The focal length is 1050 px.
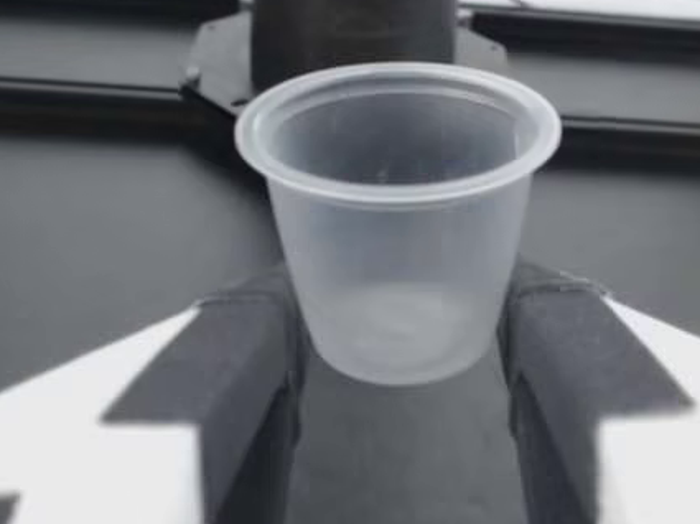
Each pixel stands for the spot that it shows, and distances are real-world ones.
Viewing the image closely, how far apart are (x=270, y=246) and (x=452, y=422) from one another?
0.15m

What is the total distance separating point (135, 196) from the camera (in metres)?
0.57

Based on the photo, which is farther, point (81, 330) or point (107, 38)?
point (107, 38)

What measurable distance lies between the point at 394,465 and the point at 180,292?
0.476 feet

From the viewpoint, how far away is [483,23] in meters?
0.75

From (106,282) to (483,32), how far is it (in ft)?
1.22

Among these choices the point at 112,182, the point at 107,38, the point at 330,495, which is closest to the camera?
the point at 330,495

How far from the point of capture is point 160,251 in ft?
1.73

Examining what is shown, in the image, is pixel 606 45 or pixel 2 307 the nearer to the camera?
pixel 2 307

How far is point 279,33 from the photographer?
55.1 cm

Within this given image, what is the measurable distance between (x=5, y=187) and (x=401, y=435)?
271 mm

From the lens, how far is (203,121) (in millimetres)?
622

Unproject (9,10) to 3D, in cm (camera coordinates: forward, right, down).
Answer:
(75.1, -23.9, -17.7)

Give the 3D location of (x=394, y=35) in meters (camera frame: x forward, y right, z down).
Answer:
(0.533, 0.023, -0.116)

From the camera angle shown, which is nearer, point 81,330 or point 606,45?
point 81,330

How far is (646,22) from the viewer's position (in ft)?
2.46

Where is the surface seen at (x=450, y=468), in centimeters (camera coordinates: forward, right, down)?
(41.6, 4.0, 8.2)

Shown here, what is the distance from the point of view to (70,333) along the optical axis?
476 mm

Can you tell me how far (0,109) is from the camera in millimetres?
636

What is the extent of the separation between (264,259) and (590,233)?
0.17 m

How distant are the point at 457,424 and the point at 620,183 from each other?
0.731 ft

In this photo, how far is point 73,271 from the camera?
513 millimetres

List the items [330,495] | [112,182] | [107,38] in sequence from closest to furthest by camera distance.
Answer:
[330,495] < [112,182] < [107,38]
